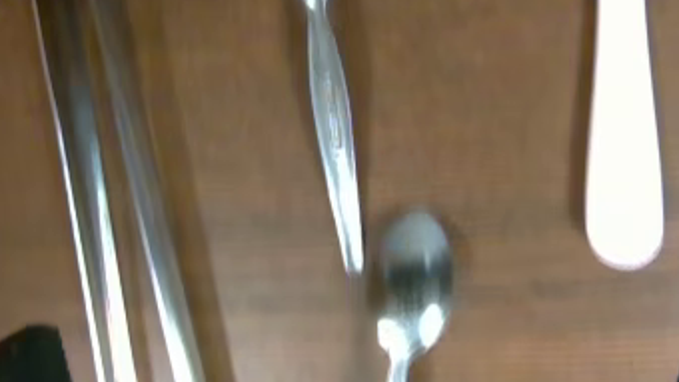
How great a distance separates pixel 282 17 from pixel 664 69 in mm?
117

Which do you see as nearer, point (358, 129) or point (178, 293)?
point (358, 129)

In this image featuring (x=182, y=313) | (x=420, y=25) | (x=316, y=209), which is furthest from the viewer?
(x=182, y=313)

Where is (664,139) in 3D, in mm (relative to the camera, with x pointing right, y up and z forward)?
(98, 15, 188)

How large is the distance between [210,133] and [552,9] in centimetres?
11.7

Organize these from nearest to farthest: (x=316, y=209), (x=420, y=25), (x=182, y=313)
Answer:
(x=420, y=25)
(x=316, y=209)
(x=182, y=313)

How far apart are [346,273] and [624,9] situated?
0.121 meters

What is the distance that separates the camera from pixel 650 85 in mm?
184

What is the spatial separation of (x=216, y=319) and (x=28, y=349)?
5.85 inches

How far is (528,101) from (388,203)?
0.181 feet

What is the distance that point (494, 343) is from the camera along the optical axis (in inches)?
8.55

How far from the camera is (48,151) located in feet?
0.772

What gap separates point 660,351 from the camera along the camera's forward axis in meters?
0.205

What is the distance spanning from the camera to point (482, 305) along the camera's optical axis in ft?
0.704

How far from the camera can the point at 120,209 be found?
9.22 inches

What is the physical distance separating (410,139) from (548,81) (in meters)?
0.046

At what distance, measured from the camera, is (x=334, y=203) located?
0.709ft

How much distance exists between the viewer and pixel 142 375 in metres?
0.250

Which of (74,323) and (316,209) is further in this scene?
(74,323)

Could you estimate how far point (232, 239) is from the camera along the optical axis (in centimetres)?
22.8

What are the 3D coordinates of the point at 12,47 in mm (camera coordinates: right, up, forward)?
(-113, 50, 228)

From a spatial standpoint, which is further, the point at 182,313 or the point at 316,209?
the point at 182,313

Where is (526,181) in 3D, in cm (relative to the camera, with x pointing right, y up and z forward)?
(5.9, 0.3, 20.0)
